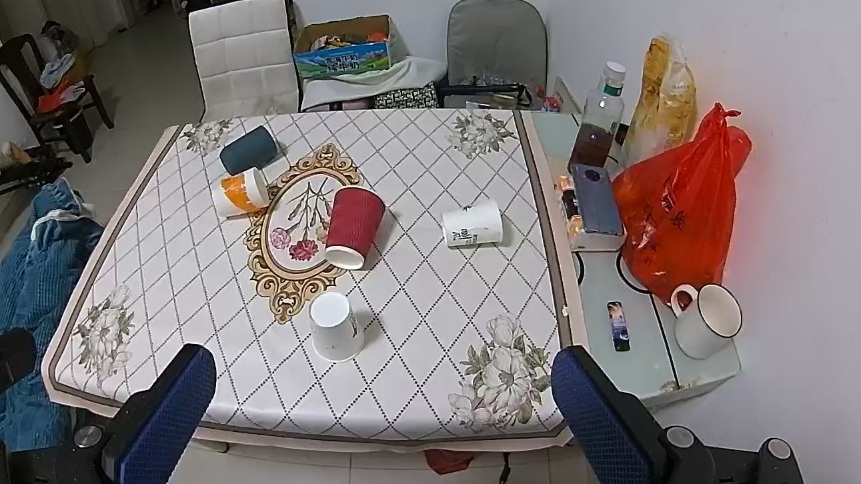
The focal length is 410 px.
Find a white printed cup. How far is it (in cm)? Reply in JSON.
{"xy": [473, 223], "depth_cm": 63.5}
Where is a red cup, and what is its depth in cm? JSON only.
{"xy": [353, 227], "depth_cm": 63.0}
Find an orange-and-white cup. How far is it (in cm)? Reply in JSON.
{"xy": [242, 192], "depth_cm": 69.8}
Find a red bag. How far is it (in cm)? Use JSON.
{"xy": [679, 212], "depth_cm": 51.2}
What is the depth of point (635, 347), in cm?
53.3
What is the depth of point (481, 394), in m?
0.511
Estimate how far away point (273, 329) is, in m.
0.592
